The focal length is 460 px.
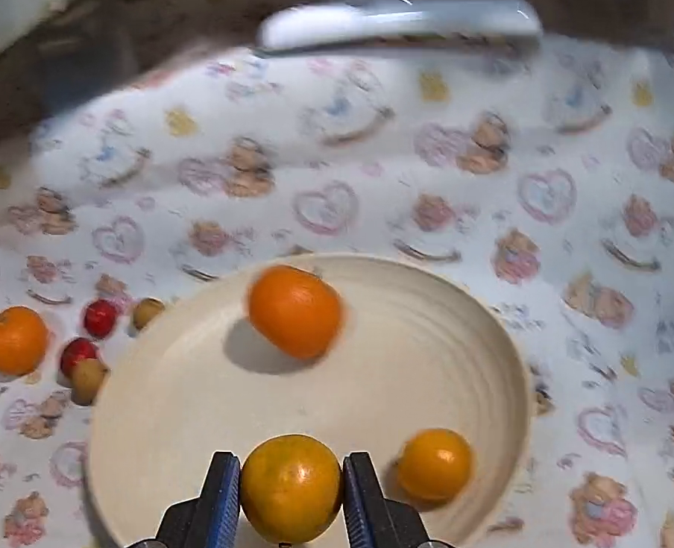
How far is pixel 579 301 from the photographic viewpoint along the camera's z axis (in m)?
0.260

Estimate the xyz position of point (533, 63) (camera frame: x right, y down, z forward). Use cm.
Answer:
(10.5, -11.5, 20.9)

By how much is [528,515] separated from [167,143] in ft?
0.822

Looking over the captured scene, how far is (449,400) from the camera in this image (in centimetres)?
19.8

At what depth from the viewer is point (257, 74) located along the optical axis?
217 millimetres

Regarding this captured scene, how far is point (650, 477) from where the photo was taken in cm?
16.0

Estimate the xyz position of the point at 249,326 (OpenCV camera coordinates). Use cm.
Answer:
(-4.9, 2.9, 25.1)

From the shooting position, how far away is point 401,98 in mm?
223

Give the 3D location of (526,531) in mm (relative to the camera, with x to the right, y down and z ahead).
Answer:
(76, 95, 145)

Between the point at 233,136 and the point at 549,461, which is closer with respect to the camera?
the point at 549,461

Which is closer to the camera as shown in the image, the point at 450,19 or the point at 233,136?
the point at 450,19

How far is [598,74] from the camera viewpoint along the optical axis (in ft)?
0.687

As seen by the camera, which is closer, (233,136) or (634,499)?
(634,499)

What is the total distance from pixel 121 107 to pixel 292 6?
0.490 ft

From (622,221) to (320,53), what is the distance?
0.193 metres

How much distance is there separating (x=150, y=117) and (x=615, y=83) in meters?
0.259

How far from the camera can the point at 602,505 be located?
0.477 ft

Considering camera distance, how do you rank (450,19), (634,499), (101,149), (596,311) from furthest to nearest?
(596,311) > (101,149) > (450,19) > (634,499)

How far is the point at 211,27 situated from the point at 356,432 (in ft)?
0.952

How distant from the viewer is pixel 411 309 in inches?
9.53

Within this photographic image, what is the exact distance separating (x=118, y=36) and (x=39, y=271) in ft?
0.563

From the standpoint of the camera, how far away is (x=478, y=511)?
0.455 feet

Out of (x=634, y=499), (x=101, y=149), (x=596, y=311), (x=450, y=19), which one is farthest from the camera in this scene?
(x=596, y=311)
